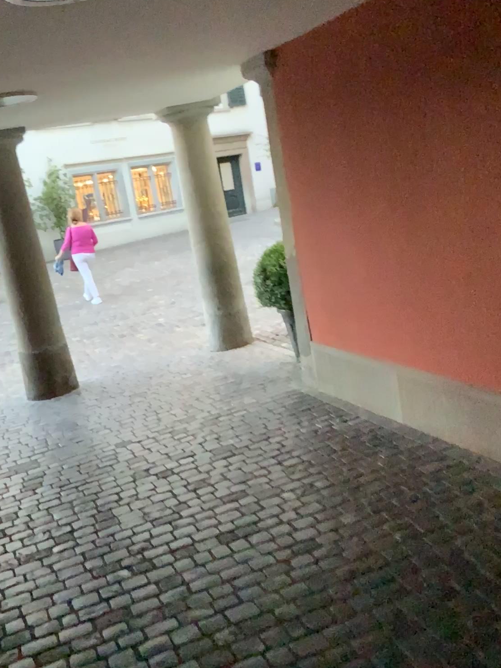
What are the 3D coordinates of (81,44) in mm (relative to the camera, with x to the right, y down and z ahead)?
(-725, -1242, 3095)

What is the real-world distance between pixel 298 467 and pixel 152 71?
233 centimetres

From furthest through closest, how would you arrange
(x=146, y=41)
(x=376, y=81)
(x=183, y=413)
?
(x=183, y=413)
(x=376, y=81)
(x=146, y=41)

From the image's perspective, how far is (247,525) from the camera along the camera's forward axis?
3.06 meters

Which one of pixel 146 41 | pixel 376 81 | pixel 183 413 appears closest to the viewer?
pixel 146 41

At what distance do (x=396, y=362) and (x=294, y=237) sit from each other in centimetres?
120

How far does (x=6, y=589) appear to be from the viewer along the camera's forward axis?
283cm

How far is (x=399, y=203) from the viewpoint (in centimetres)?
357

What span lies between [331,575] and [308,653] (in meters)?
0.44

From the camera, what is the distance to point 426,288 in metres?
3.53

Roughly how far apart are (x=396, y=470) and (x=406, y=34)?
6.44 ft

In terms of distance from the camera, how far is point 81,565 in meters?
2.93

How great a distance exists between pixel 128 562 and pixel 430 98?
2.35 m

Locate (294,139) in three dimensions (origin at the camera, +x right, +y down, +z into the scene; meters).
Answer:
(0.27, -1.18, 4.39)

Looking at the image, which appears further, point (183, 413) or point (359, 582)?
point (183, 413)

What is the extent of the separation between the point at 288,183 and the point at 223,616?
2.94 metres

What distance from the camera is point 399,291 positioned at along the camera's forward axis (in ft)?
12.3

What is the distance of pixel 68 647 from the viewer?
2.38m

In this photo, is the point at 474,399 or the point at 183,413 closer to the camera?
the point at 474,399

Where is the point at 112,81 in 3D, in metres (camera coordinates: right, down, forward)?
(-0.80, -1.46, 4.18)

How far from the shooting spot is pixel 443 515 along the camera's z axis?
2.88 m

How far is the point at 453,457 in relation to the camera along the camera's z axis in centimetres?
345
